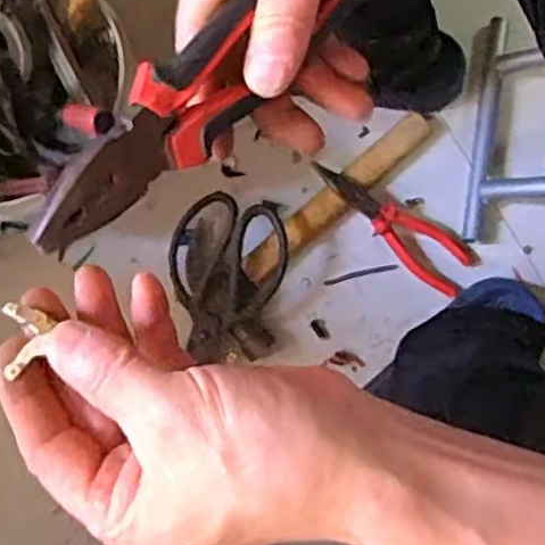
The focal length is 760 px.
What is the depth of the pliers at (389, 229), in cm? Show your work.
Opposite edges: (313, 163), (469, 266)
True size parallel to the image plane ≈ 18.8 cm
Size in pixels = sqrt((469 - 313)^2 + (266 - 163)^2) = 187 px
Distance = focal length * true size / size in pixels = 760 * 18.8 / 187 = 76.4 cm
